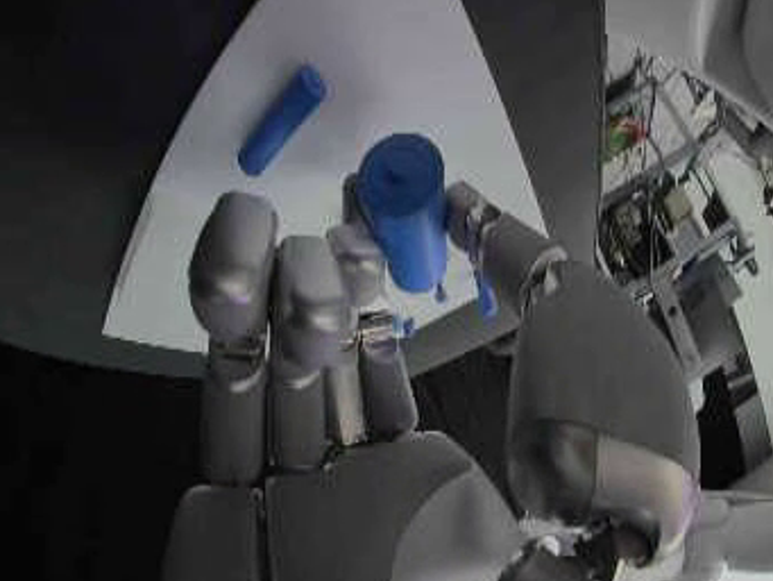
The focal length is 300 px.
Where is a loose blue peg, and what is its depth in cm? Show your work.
Location: (282, 121)
Edges: (243, 169), (319, 72)
Apparent span = sqrt((319 - 243)^2 + (169 - 72)^2) = 123 px
Physical span ≈ 5.2 cm
Depth = focal length * physical span / apparent span = 300 * 5.2 / 123 = 12.7 cm
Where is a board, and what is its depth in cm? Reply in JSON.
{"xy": [372, 12], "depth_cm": 10.6}
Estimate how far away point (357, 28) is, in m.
0.110
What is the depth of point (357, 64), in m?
0.123
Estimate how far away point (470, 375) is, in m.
1.925
